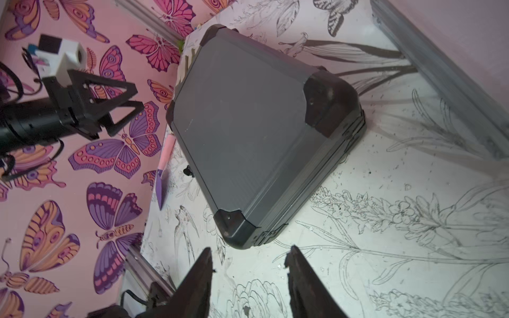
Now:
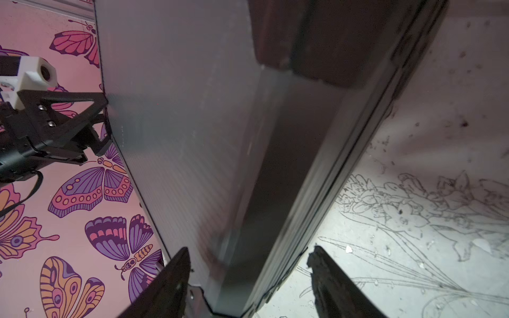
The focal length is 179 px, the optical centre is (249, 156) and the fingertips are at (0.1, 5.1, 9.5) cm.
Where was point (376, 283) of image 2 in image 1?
[321, 248]
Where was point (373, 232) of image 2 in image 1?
[325, 218]
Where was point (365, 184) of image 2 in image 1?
[327, 192]
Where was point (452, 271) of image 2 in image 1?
[355, 239]
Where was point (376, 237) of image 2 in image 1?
[326, 222]
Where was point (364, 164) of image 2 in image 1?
[328, 182]
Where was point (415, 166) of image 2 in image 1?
[349, 187]
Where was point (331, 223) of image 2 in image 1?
[305, 212]
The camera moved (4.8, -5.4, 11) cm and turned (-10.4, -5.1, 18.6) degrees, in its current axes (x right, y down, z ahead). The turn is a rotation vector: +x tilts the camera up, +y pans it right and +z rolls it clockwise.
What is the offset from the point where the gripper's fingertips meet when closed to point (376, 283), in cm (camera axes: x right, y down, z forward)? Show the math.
Match in image 1: (321, 248)
Lens distortion: small
With the camera's turn undone = (321, 248) rotated by (10.4, 5.1, -18.6) degrees = (355, 185)
Disparity in y = 185 − 283 = -98 px
Pixels from centre = 185 − 156 = 29 px
Depth = (focal length × move down − pixels from centre × move ahead) ÷ disparity = (179 × (-5.4) − 29 × 11) ÷ (-98) = (-966.6 − 319) ÷ (-98) = -1285.6 ÷ (-98) = 13.1 cm
Right of the camera ≈ 9.2 cm
Down from the camera ≈ 8.7 cm
Offset = (right, down, depth) − fingertips = (9.2, 8.7, 13.1) − (0.1, 5.1, 9.5) = (9.1, 3.6, 3.6) cm
Is that point where the fingertips would close? no
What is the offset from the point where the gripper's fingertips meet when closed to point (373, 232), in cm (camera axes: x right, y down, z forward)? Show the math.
Match in image 1: (325, 218)
Lens distortion: small
With the camera's turn undone = (325, 218) rotated by (10.4, 5.1, -18.6) degrees = (353, 156)
Disparity in y = 156 − 232 = -76 px
Pixels from centre = 156 − 156 = 0 px
Depth = (focal length × move down − pixels from centre × move ahead) ÷ disparity = (179 × (-5.4) − 0 × 11) ÷ (-76) = (-966.6 − 0) ÷ (-76) = -966.6 ÷ (-76) = 12.7 cm
Right of the camera ≈ 8.8 cm
Down from the camera ≈ 5.1 cm
Offset = (right, down, depth) − fingertips = (8.8, 5.1, 12.7) − (0.1, 5.1, 9.5) = (8.7, 0.0, 3.2) cm
Is that point where the fingertips would close? no
